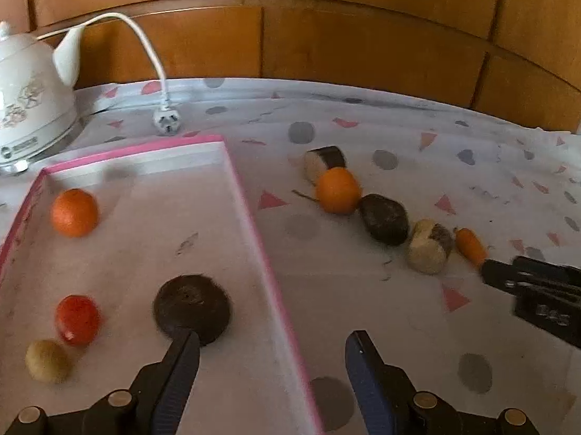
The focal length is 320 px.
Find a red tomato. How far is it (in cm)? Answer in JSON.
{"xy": [78, 319], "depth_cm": 15.6}
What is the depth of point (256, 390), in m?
0.158
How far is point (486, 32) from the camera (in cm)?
36.4
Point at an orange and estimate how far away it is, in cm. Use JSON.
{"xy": [75, 213], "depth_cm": 20.9}
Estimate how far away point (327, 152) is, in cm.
28.0
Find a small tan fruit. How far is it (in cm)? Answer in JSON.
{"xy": [48, 361], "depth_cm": 13.6}
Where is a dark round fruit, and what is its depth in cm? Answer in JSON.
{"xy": [193, 308], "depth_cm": 16.4}
